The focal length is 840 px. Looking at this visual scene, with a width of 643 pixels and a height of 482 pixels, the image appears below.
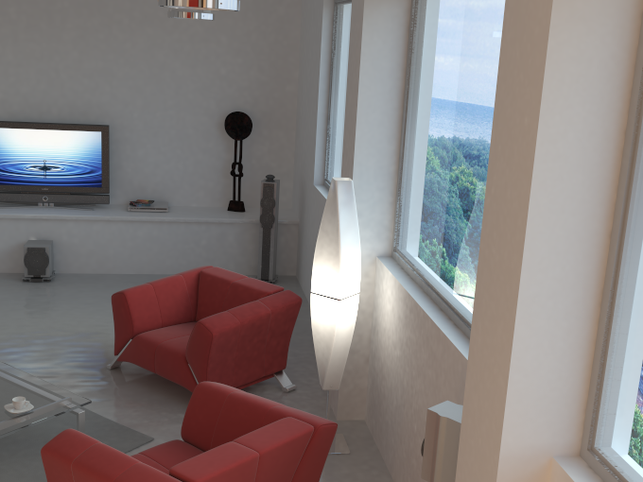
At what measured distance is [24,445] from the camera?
5.28 m

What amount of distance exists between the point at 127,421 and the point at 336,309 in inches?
67.6

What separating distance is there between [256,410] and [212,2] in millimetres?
2072

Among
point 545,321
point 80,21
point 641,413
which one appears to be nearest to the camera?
point 641,413

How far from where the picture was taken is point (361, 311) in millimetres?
5739

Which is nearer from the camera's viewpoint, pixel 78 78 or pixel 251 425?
pixel 251 425

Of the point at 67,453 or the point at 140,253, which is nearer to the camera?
the point at 67,453

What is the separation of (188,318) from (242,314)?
88 centimetres

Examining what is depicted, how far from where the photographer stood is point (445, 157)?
183 inches

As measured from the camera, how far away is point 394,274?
5.24 meters

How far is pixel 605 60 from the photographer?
2.66 meters

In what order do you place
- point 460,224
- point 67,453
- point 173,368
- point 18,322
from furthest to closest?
point 18,322
point 173,368
point 460,224
point 67,453

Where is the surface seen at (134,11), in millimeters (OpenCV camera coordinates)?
(-2023, -2483, 9109)

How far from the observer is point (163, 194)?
962 cm

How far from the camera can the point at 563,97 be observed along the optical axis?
2666 millimetres

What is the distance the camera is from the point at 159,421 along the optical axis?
574 centimetres

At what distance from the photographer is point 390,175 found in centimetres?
554

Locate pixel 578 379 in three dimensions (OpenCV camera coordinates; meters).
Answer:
(0.90, 0.48, 2.92)

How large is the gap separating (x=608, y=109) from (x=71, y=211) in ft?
24.1

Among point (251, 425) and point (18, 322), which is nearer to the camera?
point (251, 425)

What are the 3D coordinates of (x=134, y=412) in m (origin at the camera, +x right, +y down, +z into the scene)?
(-1.30, 1.20, 5.85)

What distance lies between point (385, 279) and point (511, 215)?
257 centimetres

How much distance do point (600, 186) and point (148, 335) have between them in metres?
4.20
